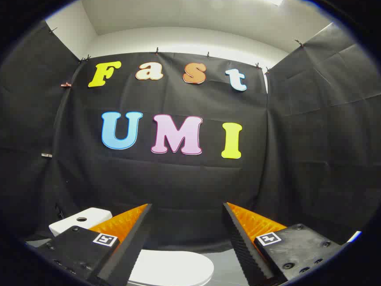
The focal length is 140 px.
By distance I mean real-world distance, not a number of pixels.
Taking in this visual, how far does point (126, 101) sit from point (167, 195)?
86.7 cm

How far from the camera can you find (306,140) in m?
0.730

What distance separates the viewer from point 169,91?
1.079 metres

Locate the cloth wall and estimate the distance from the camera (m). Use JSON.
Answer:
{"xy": [177, 187], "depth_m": 0.965}

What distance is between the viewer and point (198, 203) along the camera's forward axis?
0.974m

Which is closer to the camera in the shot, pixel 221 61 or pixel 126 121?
pixel 126 121

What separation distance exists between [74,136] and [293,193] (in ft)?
5.676

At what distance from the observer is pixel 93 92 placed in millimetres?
994

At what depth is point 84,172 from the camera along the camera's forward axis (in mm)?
881

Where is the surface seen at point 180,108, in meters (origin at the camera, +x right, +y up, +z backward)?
(-0.078, 0.297, -1.064)

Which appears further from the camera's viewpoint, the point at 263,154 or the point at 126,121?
the point at 263,154

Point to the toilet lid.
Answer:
[172, 269]

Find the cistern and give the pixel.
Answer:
(80, 220)

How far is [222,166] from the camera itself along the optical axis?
3.399 ft

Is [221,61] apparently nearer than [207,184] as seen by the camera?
No

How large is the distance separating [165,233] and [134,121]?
40.06 inches

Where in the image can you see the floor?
(228, 269)

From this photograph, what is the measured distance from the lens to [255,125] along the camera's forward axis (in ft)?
3.676

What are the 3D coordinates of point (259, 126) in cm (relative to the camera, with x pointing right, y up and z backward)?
(58.0, 15.8, -112.2)

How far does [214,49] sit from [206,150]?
1251 mm

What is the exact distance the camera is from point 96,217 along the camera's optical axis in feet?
1.551
